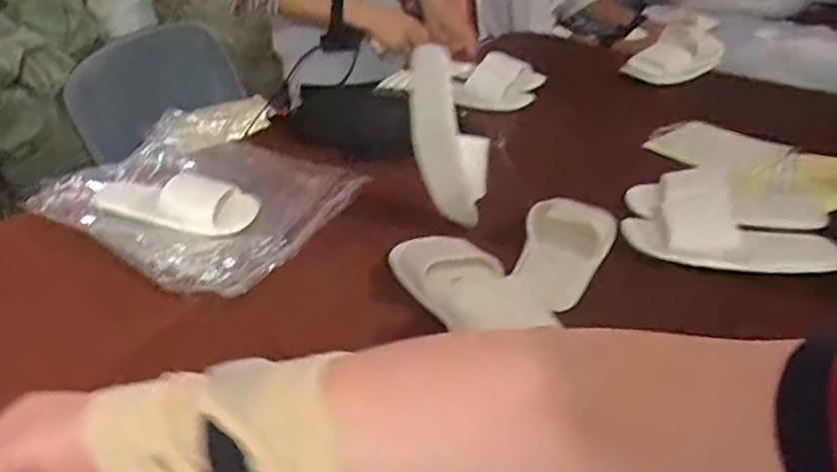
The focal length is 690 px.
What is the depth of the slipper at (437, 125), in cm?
88.0
